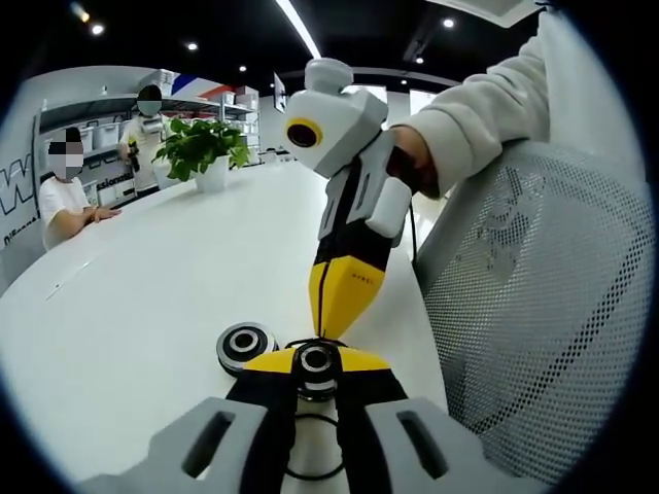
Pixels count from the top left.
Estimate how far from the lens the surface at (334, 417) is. 100 mm
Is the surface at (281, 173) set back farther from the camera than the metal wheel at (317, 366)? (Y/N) Y
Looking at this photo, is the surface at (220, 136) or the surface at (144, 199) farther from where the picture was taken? the surface at (144, 199)
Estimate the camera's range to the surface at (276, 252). 280 mm
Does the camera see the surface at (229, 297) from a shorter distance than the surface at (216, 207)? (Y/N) Y
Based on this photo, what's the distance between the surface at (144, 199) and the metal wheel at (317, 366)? 1210 mm
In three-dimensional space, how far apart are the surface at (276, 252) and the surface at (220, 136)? 594 mm
